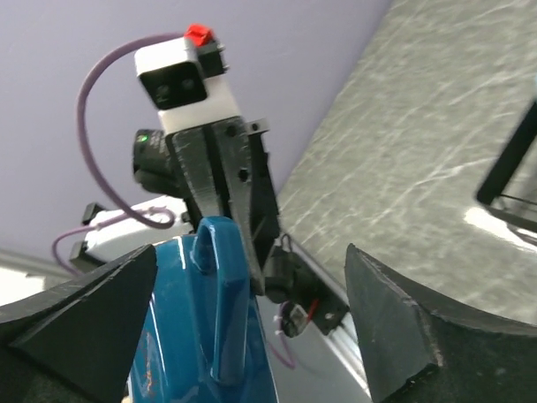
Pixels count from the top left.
In the photo, the blue mug is found to the left of the gripper.
